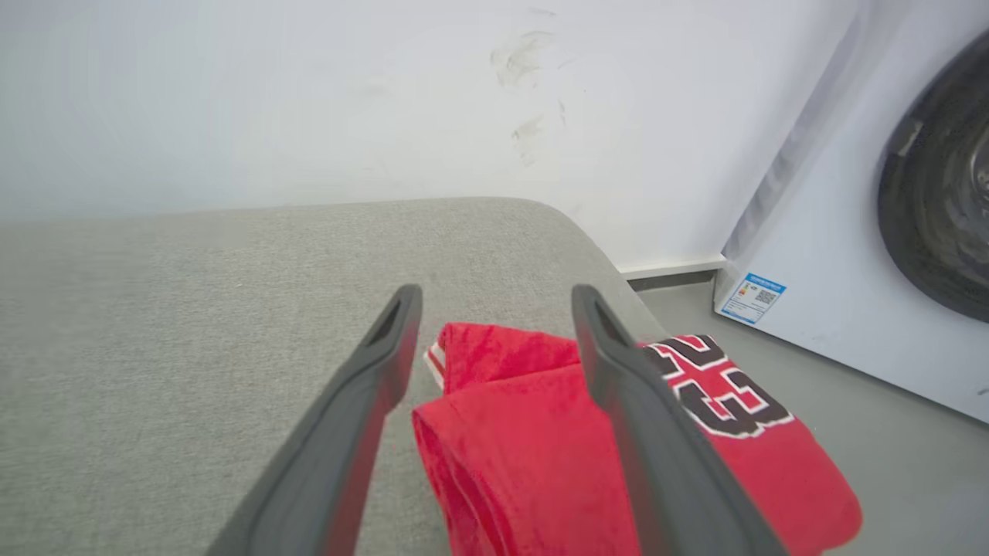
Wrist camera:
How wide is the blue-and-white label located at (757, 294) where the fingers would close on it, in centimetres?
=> Around 8.1 centimetres, I'd say.
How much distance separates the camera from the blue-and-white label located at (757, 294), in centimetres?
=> Somewhere near 75.0 centimetres.
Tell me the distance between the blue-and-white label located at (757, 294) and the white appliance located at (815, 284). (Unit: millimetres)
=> It comes to 96 millimetres.
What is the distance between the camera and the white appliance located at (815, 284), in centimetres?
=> Depth: 68.9 centimetres.
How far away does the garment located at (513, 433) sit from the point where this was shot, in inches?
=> The camera is 6.3 inches from the garment located at (513, 433).
